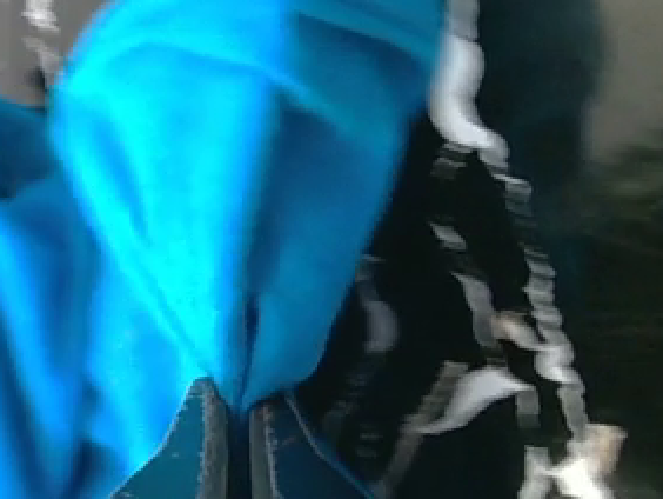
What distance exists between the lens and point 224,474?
101 millimetres

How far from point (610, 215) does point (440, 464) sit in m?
0.053

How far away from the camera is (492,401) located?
150 millimetres

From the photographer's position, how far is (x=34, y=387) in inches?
8.28

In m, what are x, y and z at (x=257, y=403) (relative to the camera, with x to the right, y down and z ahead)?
(-0.011, 0.022, 0.129)

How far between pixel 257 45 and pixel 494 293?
0.054 metres

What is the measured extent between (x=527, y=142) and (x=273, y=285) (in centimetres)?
4.5

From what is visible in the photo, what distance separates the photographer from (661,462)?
0.429ft

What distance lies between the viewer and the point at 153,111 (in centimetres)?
13.7

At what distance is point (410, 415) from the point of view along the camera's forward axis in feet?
0.533

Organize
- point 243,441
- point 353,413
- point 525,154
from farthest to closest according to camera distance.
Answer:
point 353,413
point 525,154
point 243,441

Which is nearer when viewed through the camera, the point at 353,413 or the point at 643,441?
the point at 643,441

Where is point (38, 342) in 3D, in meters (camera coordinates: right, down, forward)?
(-0.067, 0.021, 0.207)

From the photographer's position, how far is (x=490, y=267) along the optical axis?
14.8 centimetres

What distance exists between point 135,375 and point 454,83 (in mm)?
96

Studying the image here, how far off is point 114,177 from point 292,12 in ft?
0.129

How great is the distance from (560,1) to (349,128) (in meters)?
0.036

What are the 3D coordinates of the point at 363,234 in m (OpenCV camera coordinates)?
(0.004, -0.002, 0.134)

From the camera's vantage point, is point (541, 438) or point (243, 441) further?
point (541, 438)

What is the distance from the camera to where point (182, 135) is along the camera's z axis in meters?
0.133

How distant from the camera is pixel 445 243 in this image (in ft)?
0.505

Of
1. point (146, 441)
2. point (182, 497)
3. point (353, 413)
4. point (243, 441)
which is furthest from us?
point (146, 441)
